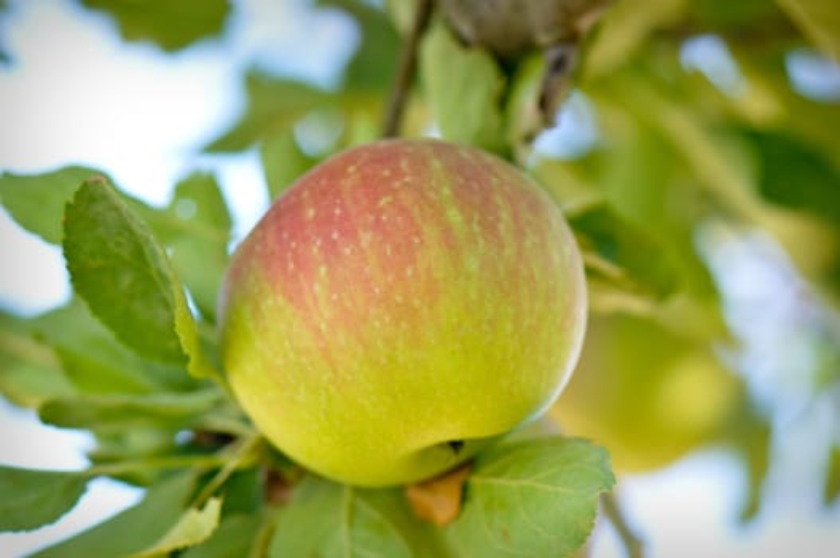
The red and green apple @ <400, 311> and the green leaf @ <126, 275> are 2.6 inches apart.
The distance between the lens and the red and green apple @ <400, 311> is 11.8 inches.
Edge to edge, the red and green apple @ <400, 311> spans 2.9 inches.
